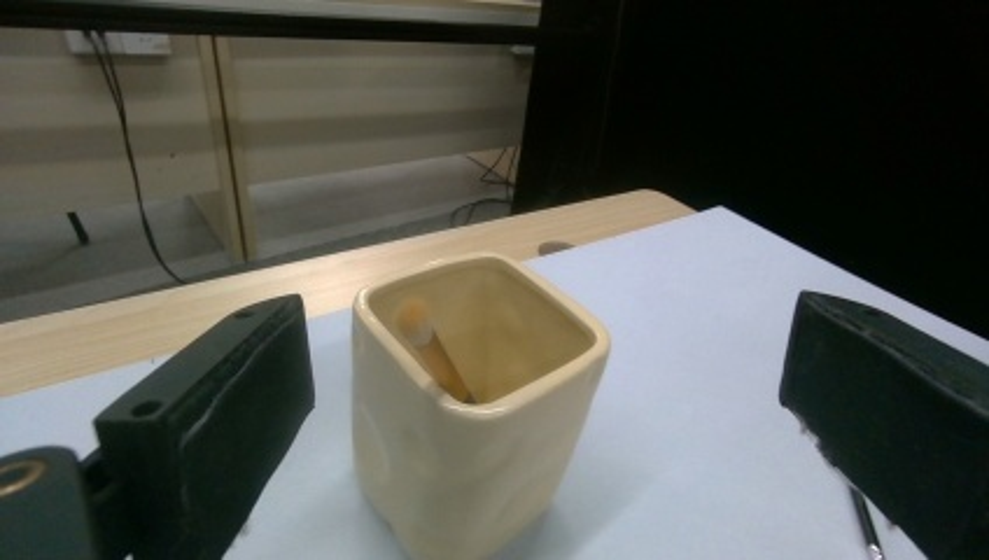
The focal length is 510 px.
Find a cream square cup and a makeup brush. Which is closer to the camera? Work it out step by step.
Cream square cup: pixel (458, 463), depth ~ 16.9 cm
Makeup brush: pixel (414, 320), depth ~ 14.1 cm
Compare the depths: 14.1 < 16.9
Answer: makeup brush
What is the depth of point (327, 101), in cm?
137.3
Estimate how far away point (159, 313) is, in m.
0.35
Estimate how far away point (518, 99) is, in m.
1.81
